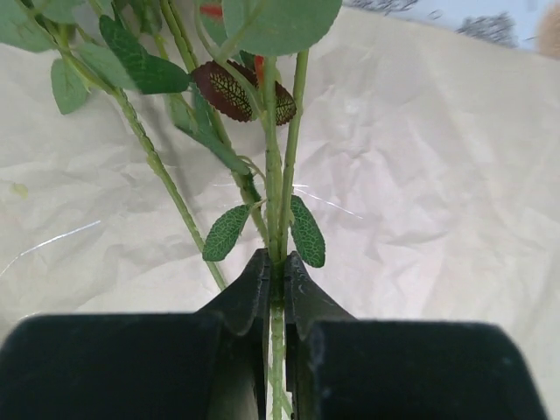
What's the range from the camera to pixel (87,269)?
21.2 centimeters
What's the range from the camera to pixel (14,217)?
20.0 centimeters
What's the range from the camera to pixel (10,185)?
19.5 centimeters
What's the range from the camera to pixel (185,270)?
21.9 centimeters
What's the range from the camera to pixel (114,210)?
20.5 centimeters
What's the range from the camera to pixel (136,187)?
20.3 centimeters
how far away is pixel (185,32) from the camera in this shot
18.7 centimeters
